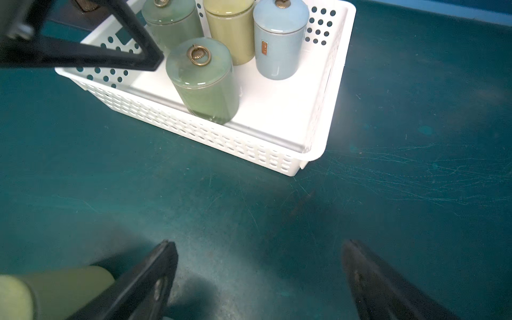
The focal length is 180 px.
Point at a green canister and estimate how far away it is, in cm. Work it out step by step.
Location: (200, 64)
Opposite edges: (180, 96), (232, 66)
Size in pixels = √((232 − 180)² + (96 − 66)²) = 60 px
Physical size ≈ 7.4 cm
Distance from the camera = focal length × physical size ÷ size in pixels = 180 × 7.4 ÷ 60 = 22.2 cm
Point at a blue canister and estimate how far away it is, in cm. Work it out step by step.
Location: (281, 17)
Opposite edges: (254, 40), (303, 40)
Size in pixels = 303 − 254 = 49 px
Physical size ≈ 7.2 cm
Distance from the camera = focal length × physical size ÷ size in pixels = 180 × 7.2 ÷ 49 = 26.4 cm
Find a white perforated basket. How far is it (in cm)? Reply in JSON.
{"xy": [276, 132], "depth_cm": 27.9}
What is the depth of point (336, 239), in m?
0.217
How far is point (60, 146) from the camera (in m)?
0.270
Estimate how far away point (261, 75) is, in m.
0.327
